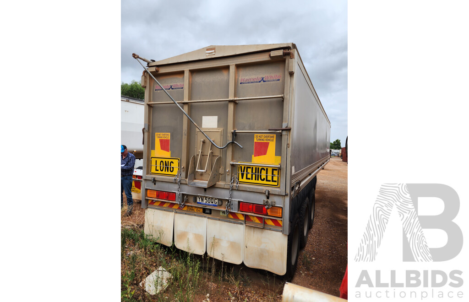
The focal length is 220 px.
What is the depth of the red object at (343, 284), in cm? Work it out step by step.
Endpoints: (347, 265), (347, 299)
Physical size ≈ 35.2 cm
Apparent size = 299 − 265 = 34 px
Distance = focal length × physical size ÷ apparent size = 220 × 35.2 ÷ 34 = 227.8 cm
